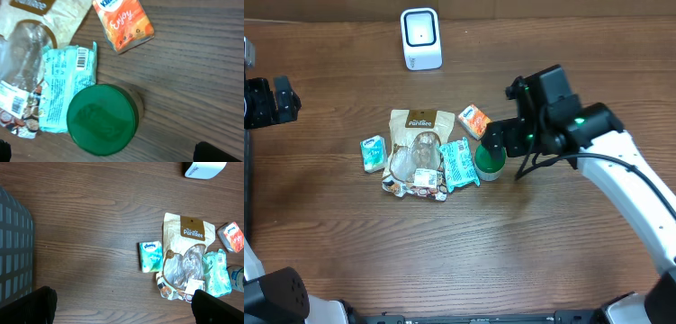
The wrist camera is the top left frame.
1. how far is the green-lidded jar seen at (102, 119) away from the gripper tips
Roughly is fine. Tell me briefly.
About 8 cm straight-line.
